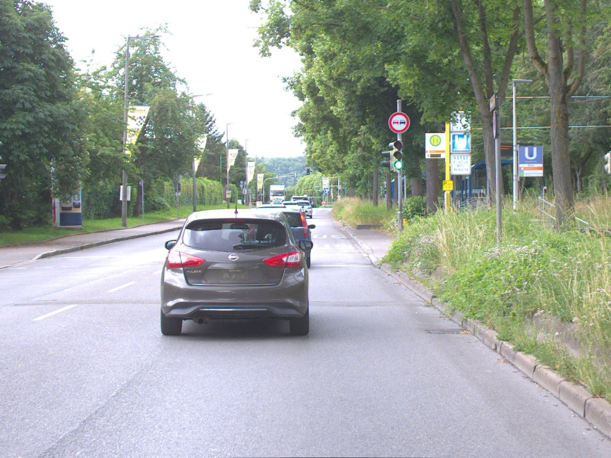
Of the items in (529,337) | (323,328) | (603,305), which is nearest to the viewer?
(603,305)

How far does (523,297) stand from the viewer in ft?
49.7

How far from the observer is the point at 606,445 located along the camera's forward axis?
850cm

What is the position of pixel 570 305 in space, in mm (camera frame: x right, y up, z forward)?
(2675, -767, 13153)

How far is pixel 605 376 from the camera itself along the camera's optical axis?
9688mm

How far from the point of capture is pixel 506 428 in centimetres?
908

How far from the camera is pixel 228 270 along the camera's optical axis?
14630 millimetres

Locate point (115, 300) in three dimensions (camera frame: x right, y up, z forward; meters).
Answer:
(-3.15, -1.18, 21.82)

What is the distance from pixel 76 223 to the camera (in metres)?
61.9

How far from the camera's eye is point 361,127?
217ft

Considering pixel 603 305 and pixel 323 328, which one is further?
pixel 323 328

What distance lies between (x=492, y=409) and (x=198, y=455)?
9.15 feet

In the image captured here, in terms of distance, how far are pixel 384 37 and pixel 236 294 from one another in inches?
659

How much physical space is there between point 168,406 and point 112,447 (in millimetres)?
1928

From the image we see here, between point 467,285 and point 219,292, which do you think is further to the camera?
point 467,285

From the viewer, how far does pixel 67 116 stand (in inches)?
1876

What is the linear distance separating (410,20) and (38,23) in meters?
21.6

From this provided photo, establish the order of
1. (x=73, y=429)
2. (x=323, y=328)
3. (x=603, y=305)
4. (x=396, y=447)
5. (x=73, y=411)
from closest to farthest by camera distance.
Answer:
(x=396, y=447)
(x=73, y=429)
(x=73, y=411)
(x=603, y=305)
(x=323, y=328)

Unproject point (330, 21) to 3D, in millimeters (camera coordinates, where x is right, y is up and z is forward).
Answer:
(596, 4809, 30478)

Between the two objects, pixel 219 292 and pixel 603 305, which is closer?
pixel 603 305

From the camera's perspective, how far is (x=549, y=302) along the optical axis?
556 inches

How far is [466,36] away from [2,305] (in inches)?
546

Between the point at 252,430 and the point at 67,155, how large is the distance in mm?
43711
